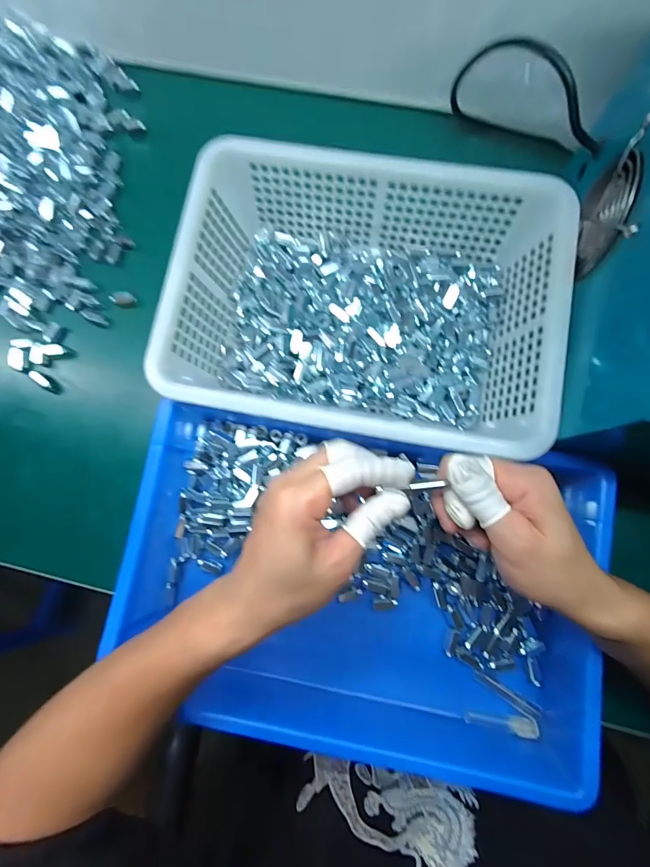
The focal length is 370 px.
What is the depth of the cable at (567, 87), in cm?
30.5
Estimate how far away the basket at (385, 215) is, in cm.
32.7
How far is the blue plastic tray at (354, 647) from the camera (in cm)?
30.7
